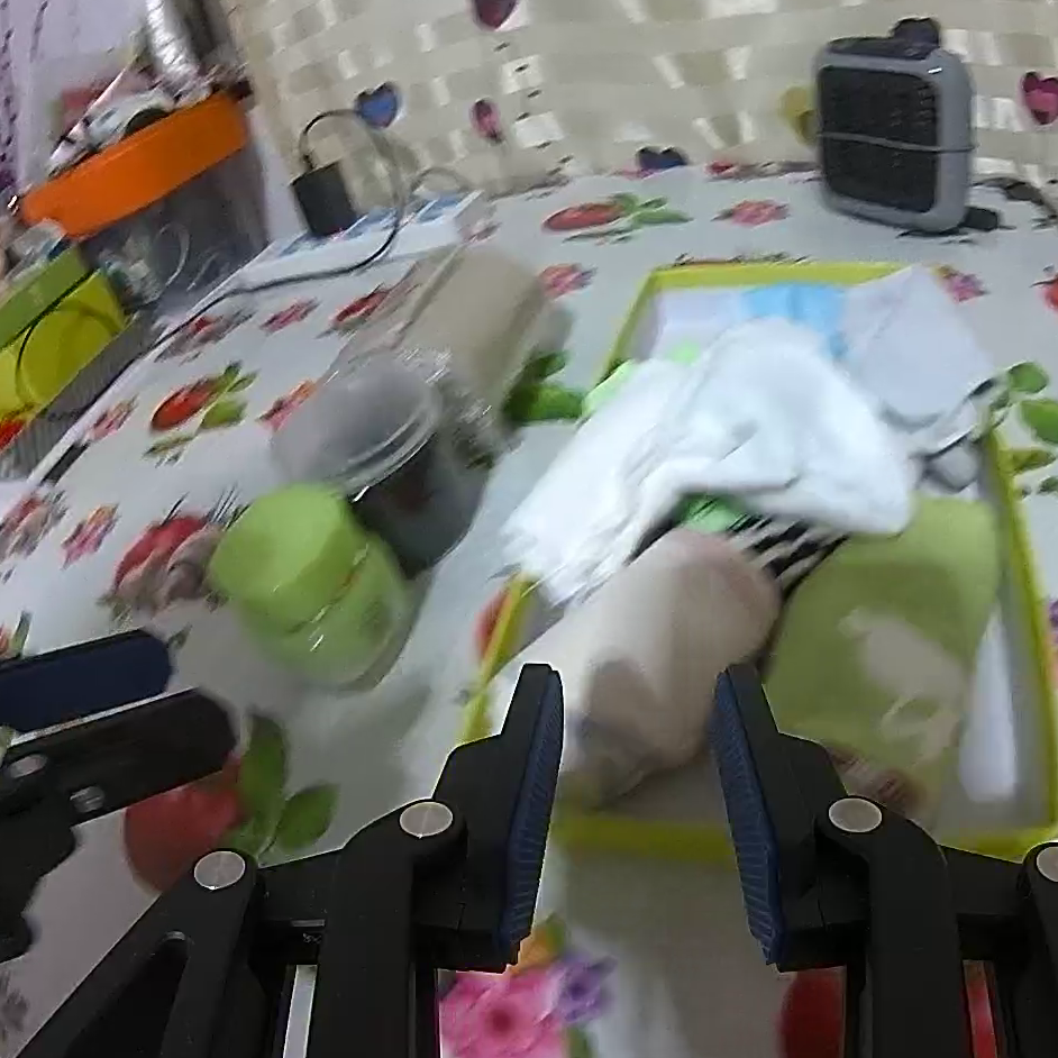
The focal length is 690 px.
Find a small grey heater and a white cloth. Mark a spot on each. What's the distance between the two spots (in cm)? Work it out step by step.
Small grey heater: at (894, 100), depth ≈ 36.4 cm
White cloth: at (763, 425), depth ≈ 17.7 cm
Offset in the image plane ≈ 27.7 cm
Depth offset = 36.4 − 17.7 = 18.7 cm
Distance = √(offset in the image plane² + depth offset²) = √(27.7² + 18.7²) = 33.4 cm
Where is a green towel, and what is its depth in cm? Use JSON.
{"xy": [875, 653], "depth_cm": 16.3}
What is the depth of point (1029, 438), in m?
0.26
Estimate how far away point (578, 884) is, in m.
0.17
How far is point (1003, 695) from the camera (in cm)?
17.8
